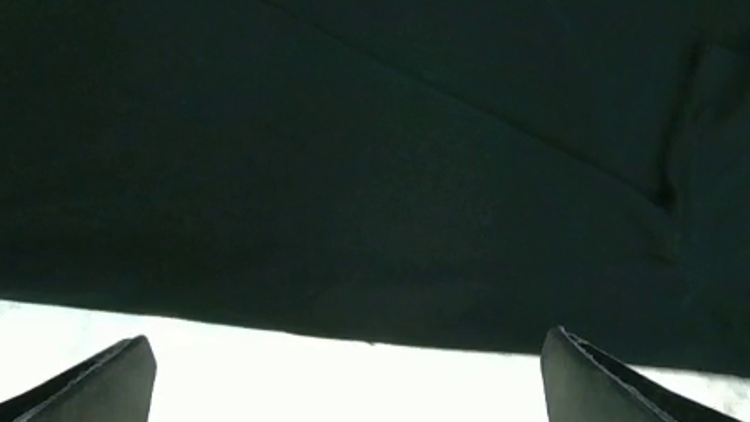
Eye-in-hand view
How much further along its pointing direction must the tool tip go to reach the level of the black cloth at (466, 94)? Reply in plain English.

Along the gripper's pointing direction, the black cloth at (466, 94) lies ahead of the fingertips by 20.8 cm.

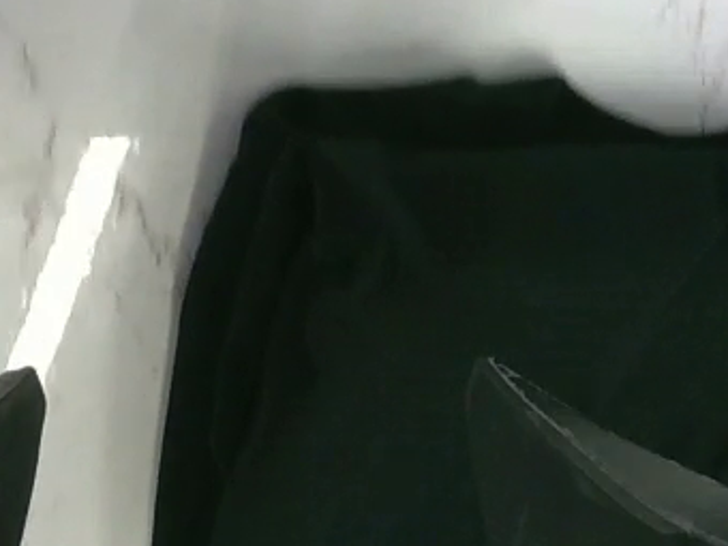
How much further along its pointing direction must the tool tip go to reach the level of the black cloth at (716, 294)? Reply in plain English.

Along the gripper's pointing direction, the black cloth at (716, 294) lies ahead of the fingertips by 7.6 cm.

